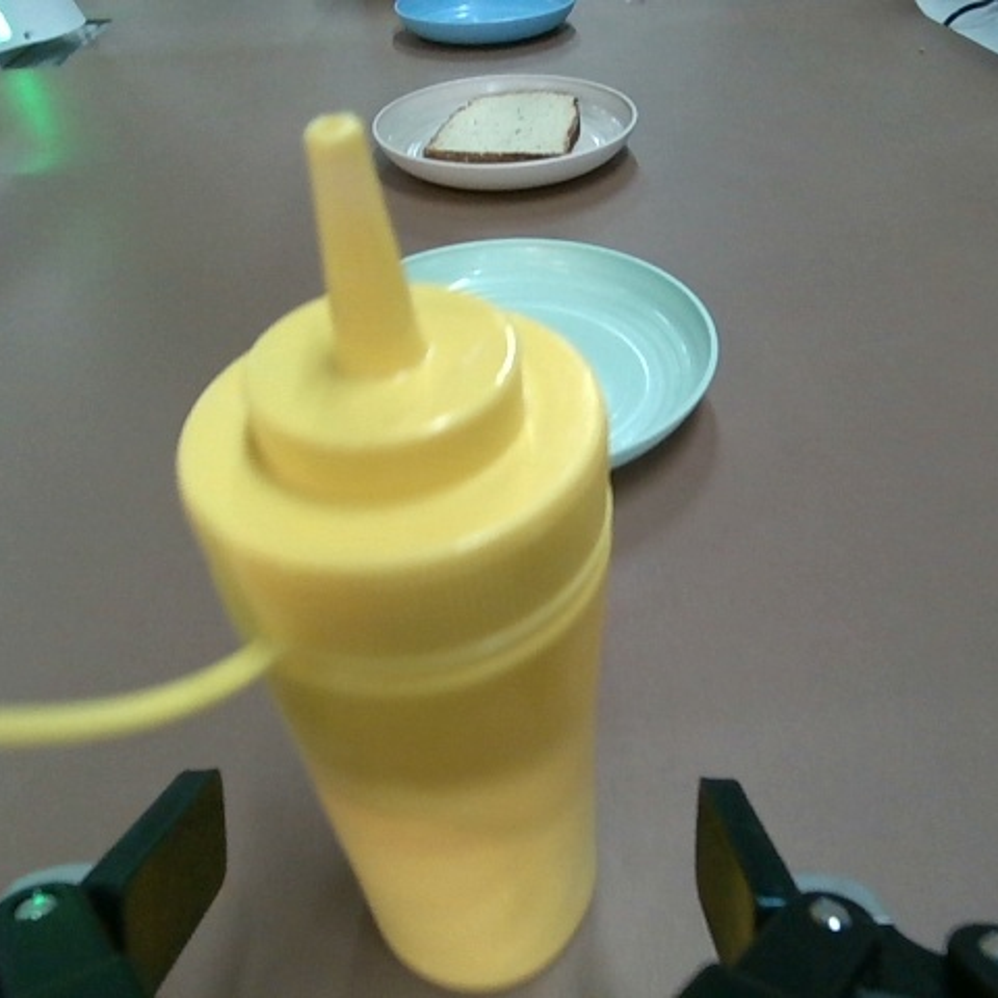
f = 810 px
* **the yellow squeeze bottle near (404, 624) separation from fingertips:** 0.08 m
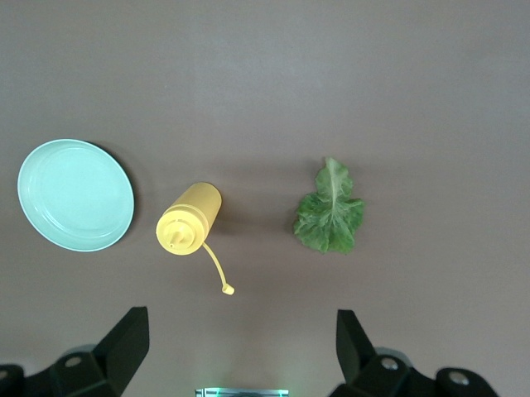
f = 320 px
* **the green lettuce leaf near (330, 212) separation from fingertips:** 0.40 m
